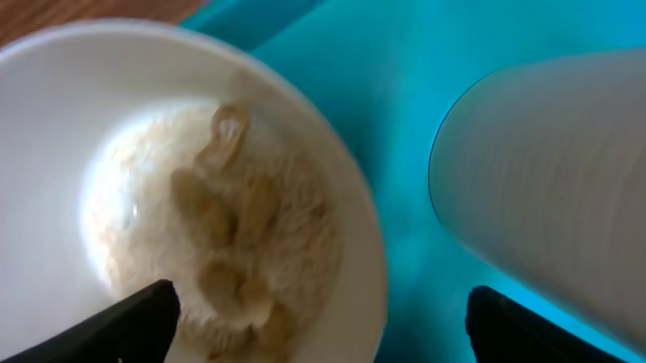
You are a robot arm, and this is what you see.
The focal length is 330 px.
<question>Would the cup seen at <545, 162> be cut away before the middle if you cropped the photo bit by bit from its left side?</question>
<answer>No</answer>
<question>If only the left half of the picture were blacked out, would the cup seen at <545, 162> be mostly blacked out too?</question>
<answer>No</answer>
